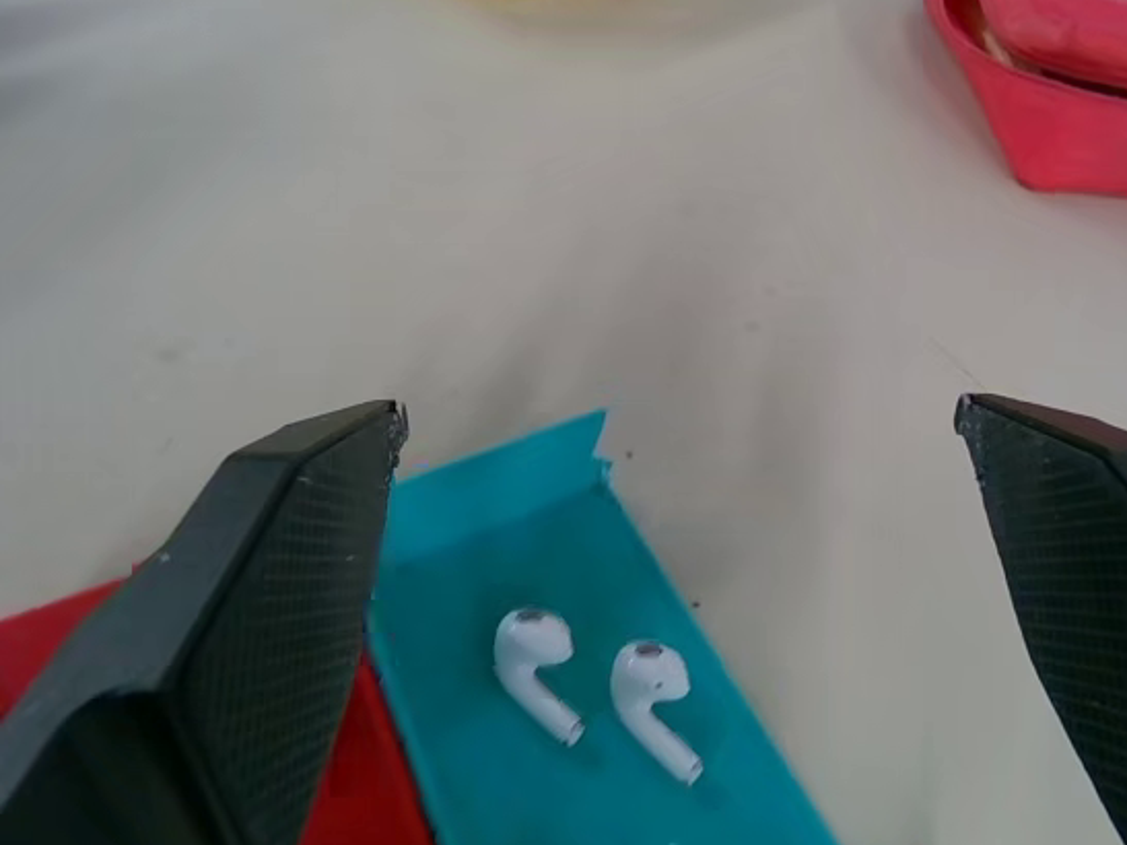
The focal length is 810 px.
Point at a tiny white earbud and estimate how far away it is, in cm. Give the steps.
Position in the image: (532, 637)
Opposite edges: (526, 608), (543, 724)
Apparent span = sqrt((543 - 526)^2 + (724 - 608)^2) = 117 px
Actual span ≈ 2.6 cm
Depth = focal length * actual span / apparent span = 810 * 2.6 / 117 = 18.0 cm
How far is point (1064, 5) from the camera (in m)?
0.417
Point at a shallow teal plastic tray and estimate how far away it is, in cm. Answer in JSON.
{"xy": [520, 524], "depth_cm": 22.3}
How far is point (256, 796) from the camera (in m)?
0.063
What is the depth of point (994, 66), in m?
0.393
